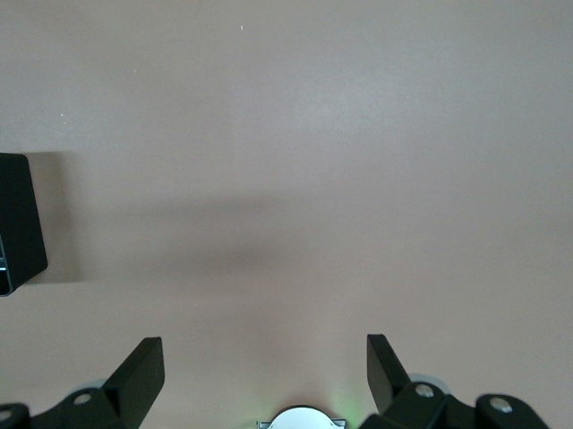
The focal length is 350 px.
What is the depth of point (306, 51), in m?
0.58
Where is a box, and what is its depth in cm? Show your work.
Location: (18, 224)
Endpoints: (24, 155), (24, 283)
Apparent size = 283 − 155 = 128 px
True size ≈ 22.6 cm
Depth = focal length × true size ÷ apparent size = 350 × 22.6 ÷ 128 = 61.8 cm
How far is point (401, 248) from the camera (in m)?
0.65
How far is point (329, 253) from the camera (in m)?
0.66
